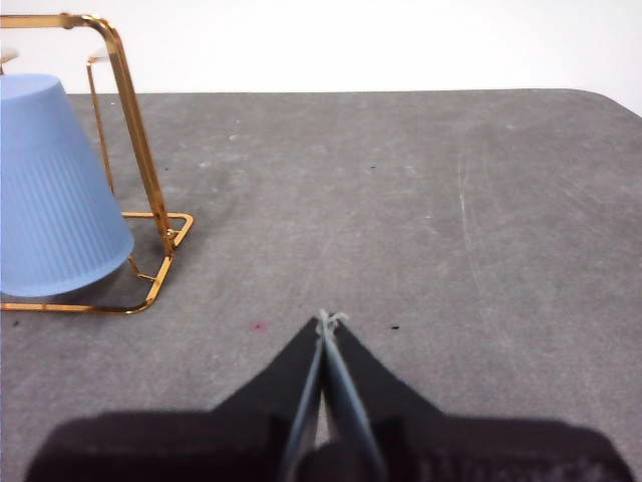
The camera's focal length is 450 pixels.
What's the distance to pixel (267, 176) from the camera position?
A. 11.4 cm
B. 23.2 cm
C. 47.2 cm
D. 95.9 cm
C
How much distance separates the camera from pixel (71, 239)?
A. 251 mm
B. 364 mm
A
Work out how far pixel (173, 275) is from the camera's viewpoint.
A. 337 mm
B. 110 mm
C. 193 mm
A
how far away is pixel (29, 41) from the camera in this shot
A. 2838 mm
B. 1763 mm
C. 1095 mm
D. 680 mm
D
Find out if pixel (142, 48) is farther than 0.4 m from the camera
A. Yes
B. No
A
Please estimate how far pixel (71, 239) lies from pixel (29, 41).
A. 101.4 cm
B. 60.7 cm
B
